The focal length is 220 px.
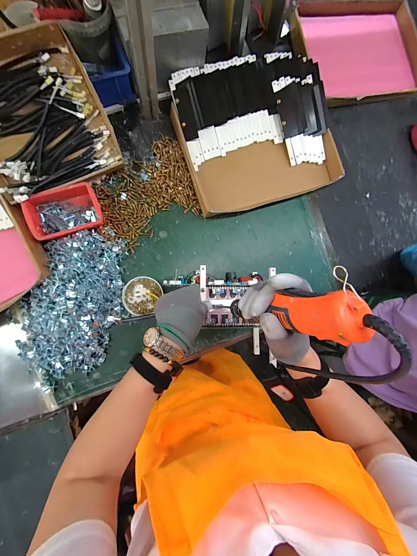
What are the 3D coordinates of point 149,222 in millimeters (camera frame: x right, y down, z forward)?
(-156, -146, 590)

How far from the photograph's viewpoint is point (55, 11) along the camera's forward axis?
44.5cm

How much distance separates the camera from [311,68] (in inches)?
23.83

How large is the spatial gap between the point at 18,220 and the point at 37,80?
29.8 cm

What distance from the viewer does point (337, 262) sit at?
645mm

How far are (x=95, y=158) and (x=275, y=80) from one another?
51.5cm

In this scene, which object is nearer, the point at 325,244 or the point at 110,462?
the point at 110,462

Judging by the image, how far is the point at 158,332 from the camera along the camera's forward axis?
1.193ft

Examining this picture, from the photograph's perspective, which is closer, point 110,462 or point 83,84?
point 110,462

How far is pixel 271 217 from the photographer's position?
0.640 meters

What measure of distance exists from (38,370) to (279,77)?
0.976 m

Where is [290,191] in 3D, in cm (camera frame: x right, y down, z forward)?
(23.1, -24.6, 63.4)

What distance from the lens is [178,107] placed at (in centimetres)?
56.5

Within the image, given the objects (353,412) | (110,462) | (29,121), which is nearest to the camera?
(110,462)

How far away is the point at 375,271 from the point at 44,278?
88.6 cm

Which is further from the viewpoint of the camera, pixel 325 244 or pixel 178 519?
pixel 325 244

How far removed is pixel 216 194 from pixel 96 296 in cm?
40.3

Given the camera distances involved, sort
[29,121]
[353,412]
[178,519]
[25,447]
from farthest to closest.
[25,447] → [29,121] → [353,412] → [178,519]

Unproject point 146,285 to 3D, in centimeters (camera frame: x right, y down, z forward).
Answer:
(-16.2, 1.9, 58.1)

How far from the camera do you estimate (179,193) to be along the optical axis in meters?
0.596

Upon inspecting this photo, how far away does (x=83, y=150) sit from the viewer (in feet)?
1.741

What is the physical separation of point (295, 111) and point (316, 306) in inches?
25.22

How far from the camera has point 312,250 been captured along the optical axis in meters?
0.643
